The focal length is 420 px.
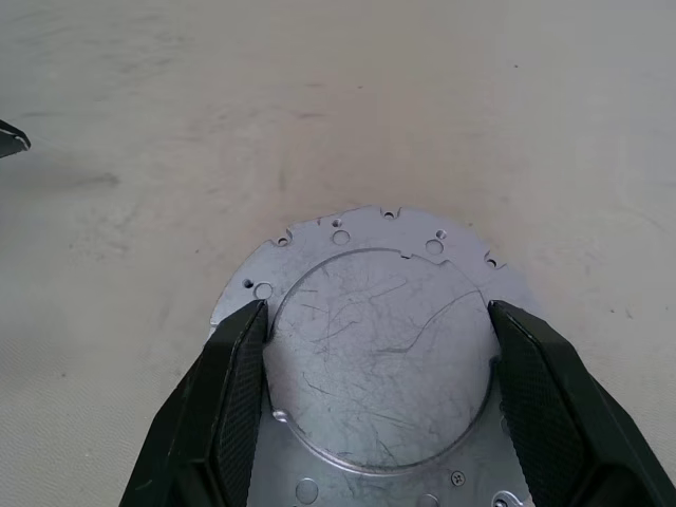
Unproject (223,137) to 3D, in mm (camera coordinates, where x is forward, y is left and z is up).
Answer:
(188, 49, 53)

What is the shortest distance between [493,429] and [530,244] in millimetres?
85

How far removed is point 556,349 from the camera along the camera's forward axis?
7.8cm

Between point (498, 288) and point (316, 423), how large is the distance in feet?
0.185

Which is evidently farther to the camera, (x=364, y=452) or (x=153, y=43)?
(x=153, y=43)

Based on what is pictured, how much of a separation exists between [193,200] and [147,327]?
0.056 m

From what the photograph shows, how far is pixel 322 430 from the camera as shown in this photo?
3.48 inches

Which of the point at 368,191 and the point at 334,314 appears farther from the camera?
the point at 368,191

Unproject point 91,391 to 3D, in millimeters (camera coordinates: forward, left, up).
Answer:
(128, 75, -43)

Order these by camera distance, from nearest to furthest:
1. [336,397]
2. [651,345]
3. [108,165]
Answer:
[336,397]
[651,345]
[108,165]

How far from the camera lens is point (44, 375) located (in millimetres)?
131

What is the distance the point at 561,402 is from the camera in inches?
2.71

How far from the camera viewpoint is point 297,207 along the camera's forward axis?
167mm

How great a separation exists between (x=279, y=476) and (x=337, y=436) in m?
0.015

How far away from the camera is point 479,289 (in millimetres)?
105

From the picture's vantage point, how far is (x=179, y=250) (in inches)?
6.16

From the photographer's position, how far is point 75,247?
6.21 inches

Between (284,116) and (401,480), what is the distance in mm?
161

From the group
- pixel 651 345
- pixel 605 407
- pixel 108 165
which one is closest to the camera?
pixel 605 407

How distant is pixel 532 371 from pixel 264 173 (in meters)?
0.131

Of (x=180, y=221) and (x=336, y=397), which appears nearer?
(x=336, y=397)

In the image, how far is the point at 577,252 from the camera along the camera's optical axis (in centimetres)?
15.1

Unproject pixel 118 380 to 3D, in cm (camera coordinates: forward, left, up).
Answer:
(12.9, 6.7, -4.0)
